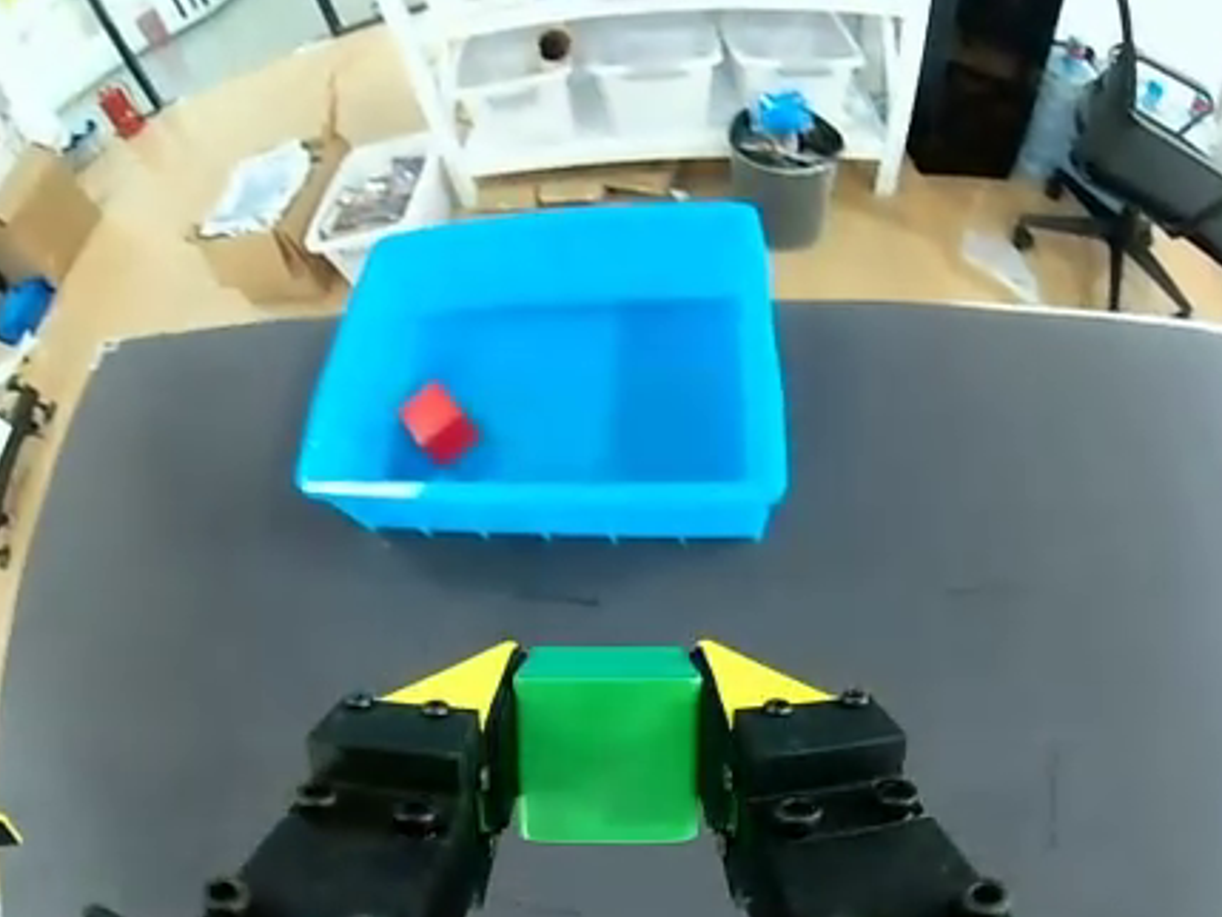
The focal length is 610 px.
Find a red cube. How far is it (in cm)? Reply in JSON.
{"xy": [437, 422], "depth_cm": 30.9}
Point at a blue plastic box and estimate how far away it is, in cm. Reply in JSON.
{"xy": [539, 499], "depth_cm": 24.3}
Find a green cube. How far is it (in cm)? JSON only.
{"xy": [605, 747], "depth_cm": 9.1}
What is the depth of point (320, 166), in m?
1.372
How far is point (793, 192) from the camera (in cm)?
116.5
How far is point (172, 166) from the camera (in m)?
2.060
